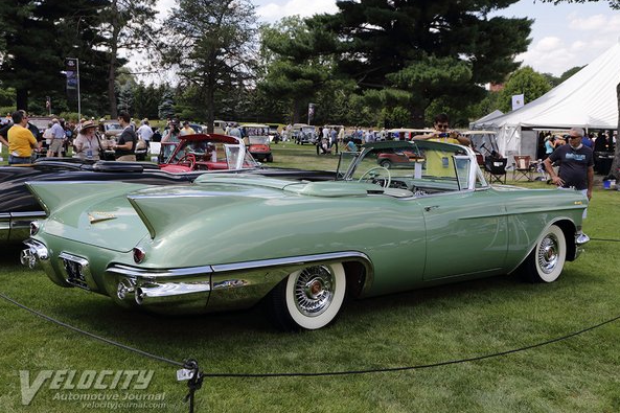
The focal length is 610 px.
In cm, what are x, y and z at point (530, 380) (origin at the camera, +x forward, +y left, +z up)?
(365, -132, -104)

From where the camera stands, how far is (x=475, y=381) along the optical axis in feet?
11.9

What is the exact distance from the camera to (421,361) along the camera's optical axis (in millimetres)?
3912

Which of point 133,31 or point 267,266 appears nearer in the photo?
point 267,266

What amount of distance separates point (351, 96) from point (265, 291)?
84.9ft

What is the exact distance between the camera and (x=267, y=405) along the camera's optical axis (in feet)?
10.5

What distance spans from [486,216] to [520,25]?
26.3m

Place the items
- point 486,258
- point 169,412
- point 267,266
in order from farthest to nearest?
point 486,258 → point 267,266 → point 169,412

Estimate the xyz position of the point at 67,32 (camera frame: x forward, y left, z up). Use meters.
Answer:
(37.53, 14.89, 10.65)

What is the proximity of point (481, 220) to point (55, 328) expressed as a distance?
3.42m

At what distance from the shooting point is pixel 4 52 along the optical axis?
3629 centimetres

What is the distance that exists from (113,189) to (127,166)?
2.45 m

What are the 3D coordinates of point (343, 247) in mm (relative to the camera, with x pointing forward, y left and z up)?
(4180, -229, -279)

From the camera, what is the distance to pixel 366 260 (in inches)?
169

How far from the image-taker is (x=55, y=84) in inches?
1553

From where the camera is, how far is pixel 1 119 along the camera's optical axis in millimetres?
39981

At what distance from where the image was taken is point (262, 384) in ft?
11.3

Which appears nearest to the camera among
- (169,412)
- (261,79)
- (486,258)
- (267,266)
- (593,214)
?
(169,412)

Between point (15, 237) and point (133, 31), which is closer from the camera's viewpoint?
point (15, 237)

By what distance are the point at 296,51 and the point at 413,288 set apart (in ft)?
84.9

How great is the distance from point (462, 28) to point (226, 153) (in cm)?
2209

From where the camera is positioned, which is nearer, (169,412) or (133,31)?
(169,412)

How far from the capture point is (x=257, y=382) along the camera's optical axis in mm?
3476
